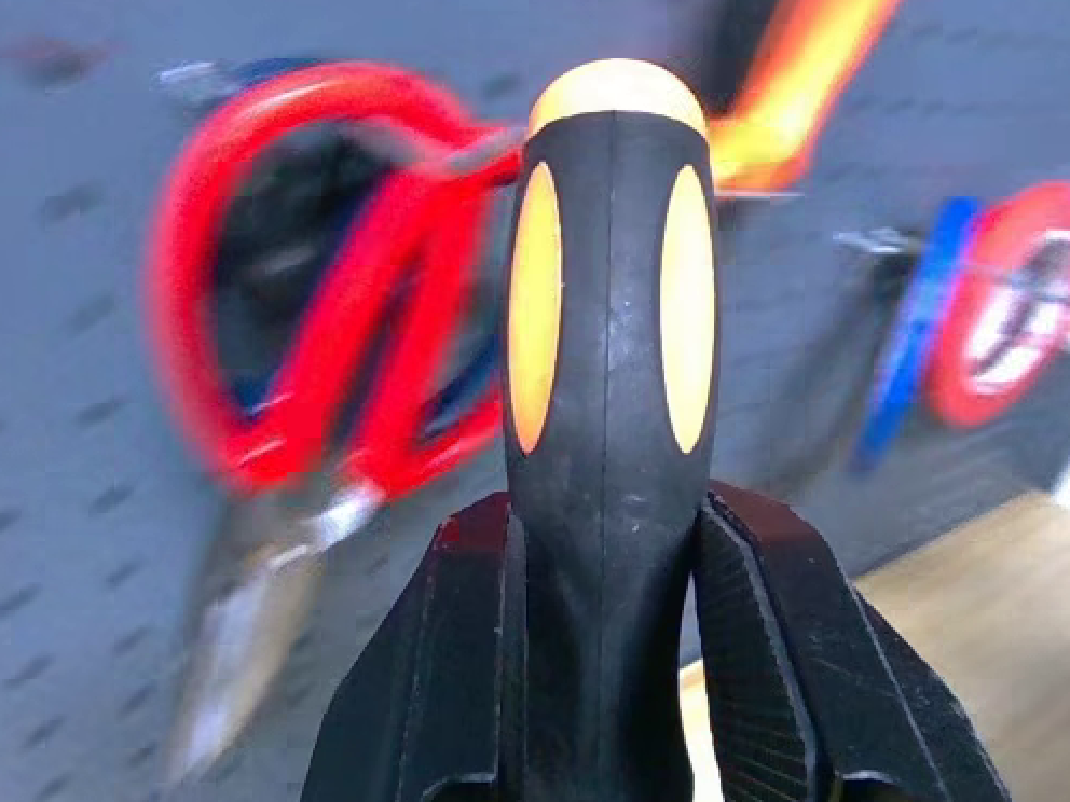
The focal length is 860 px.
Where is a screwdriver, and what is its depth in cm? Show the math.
Position in the image: (611, 324)
Edges: (513, 504), (698, 510)
Size in pixels = √((698 − 513)² + (510 − 504)²) = 185 px
Real size ≈ 2.0 cm
Distance from the camera = focal length × real size / size in pixels = 860 × 2.0 / 185 = 9.3 cm
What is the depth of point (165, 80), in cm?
14.6
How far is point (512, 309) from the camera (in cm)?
9.8
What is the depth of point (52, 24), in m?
0.134
